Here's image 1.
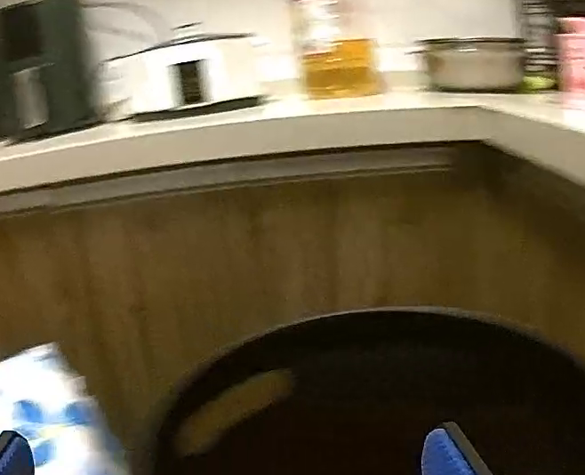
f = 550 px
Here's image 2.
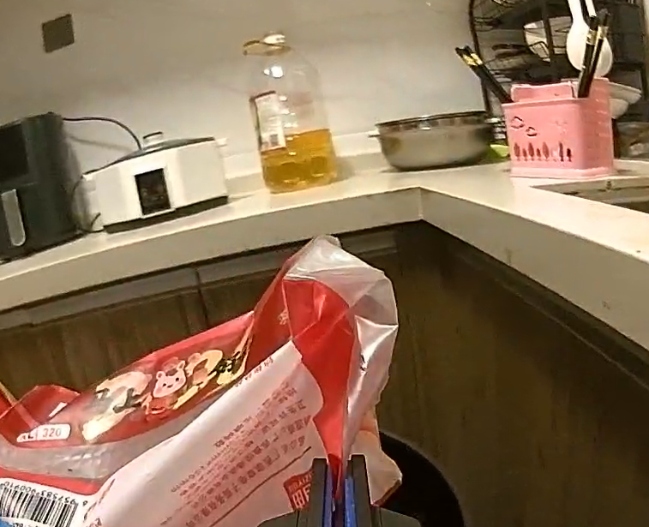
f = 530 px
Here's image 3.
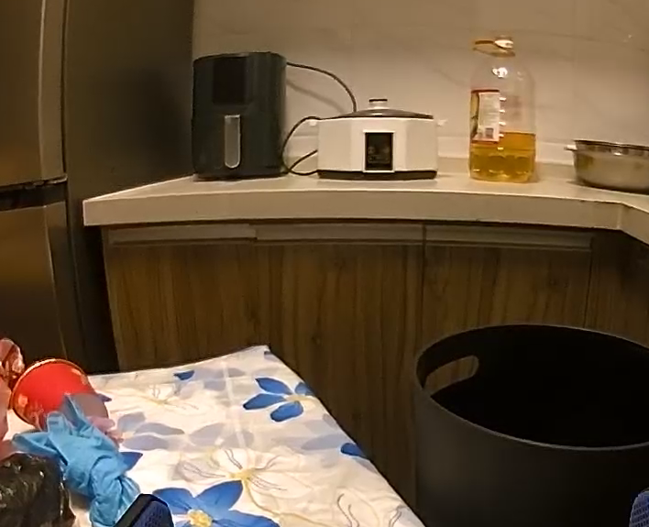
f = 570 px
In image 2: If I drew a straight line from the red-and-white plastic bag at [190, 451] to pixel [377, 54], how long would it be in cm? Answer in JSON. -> {"value_cm": 126.9}
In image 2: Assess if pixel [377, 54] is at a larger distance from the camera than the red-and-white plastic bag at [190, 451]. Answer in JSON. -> {"value": true}
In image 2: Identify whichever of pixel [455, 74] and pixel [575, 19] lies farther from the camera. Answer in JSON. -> {"value": "pixel [455, 74]"}
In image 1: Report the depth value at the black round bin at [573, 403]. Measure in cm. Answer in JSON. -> {"value_cm": 24.6}
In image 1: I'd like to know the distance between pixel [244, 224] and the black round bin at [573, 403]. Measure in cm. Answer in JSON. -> {"value_cm": 57.8}
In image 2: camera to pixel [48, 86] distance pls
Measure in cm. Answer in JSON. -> {"value_cm": 117.8}
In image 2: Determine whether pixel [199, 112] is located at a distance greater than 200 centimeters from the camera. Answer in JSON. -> {"value": false}
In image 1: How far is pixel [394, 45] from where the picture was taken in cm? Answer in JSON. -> {"value_cm": 122.9}
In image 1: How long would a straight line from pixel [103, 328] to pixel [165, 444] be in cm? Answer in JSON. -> {"value_cm": 62.9}
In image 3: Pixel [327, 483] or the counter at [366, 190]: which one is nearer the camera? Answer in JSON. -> {"value": "pixel [327, 483]"}
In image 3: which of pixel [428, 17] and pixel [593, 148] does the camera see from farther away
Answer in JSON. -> {"value": "pixel [428, 17]"}
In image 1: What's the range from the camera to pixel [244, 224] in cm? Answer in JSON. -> {"value_cm": 77.2}
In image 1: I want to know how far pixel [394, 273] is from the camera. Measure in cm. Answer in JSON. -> {"value_cm": 79.9}
